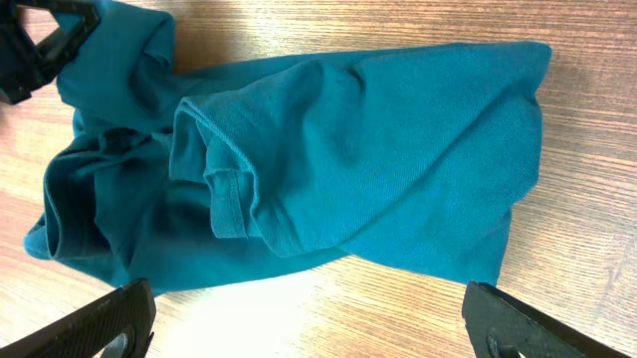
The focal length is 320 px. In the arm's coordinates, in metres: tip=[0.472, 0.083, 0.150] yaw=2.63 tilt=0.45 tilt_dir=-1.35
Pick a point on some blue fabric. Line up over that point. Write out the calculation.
Blue fabric: at (244, 170)
Where the gripper would land: (369, 220)
Offset right in the image ≈ -0.075 m
Offset up in the image ≈ 0.029 m
Image right, in the arm's axes = (cos(yaw), sin(yaw)) = (cos(2.63), sin(2.63)) = (-0.872, 0.490)
Image up, in the arm's axes = (-sin(yaw), cos(yaw)) = (-0.490, -0.872)
Move = offset right × image right + offset up × image up = -0.075 × (-0.872, 0.490) + 0.029 × (-0.490, -0.872) = (0.051, -0.062) m
New position = tip + move = (0.472, 0.083) + (0.051, -0.062) = (0.523, 0.021) m
Distance to move = √(0.051² + (-0.062)²) = 0.080 m
Lined up to begin with (within 0.02 m)? 0.080 ≥ 0.02, so no
